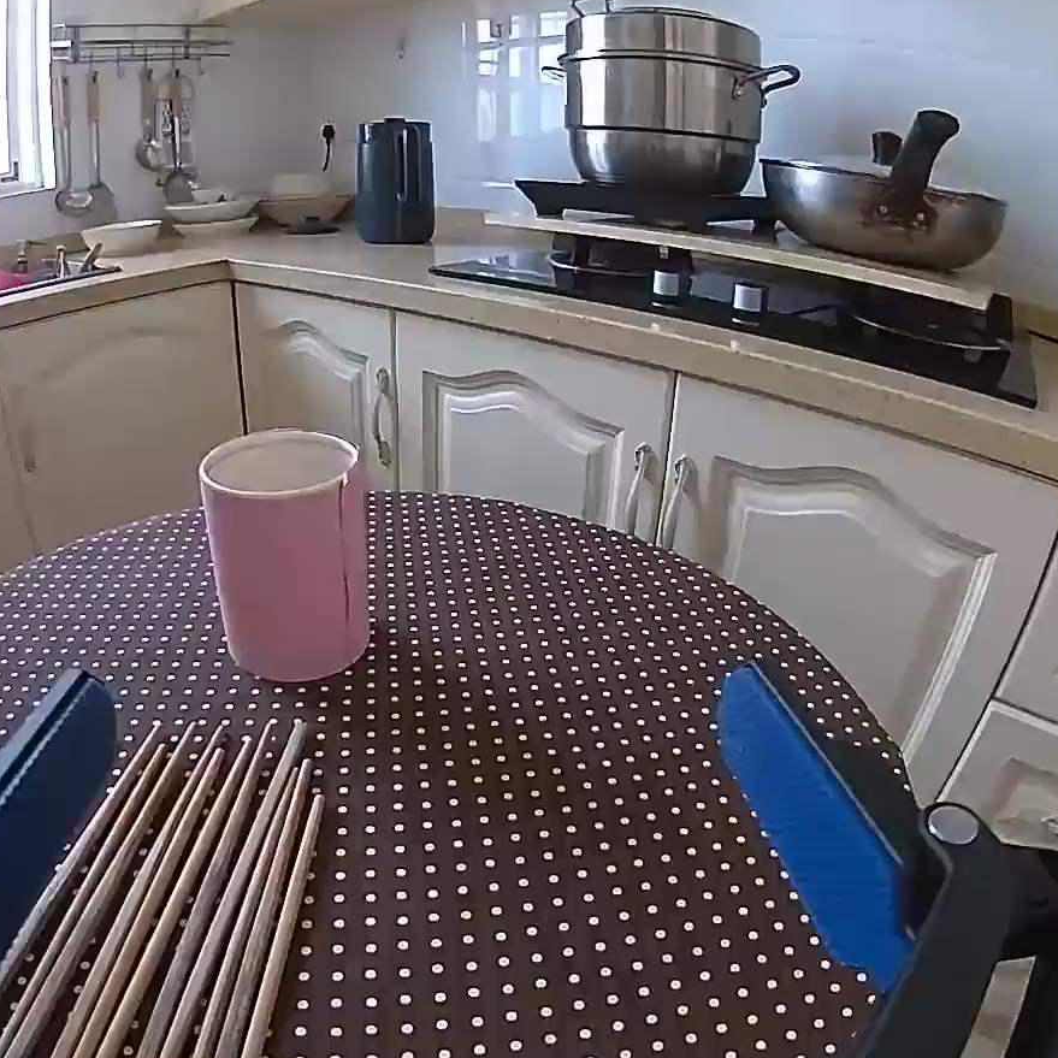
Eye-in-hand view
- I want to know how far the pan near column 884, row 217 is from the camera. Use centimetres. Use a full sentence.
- Measured from the camera, the pan near column 884, row 217 is 62.9 centimetres away.
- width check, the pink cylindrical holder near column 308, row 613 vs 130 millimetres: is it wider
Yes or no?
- no
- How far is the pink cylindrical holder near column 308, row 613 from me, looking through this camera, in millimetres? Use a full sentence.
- The z-distance from the camera to the pink cylindrical holder near column 308, row 613 is 367 millimetres.
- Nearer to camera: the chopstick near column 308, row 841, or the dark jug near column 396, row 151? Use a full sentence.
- Checking the chopstick near column 308, row 841 against the dark jug near column 396, row 151, the one with less depth is the chopstick.
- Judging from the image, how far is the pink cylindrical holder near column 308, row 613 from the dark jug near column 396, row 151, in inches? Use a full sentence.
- Measured point to point, the pink cylindrical holder near column 308, row 613 and the dark jug near column 396, row 151 are 42.9 inches apart.
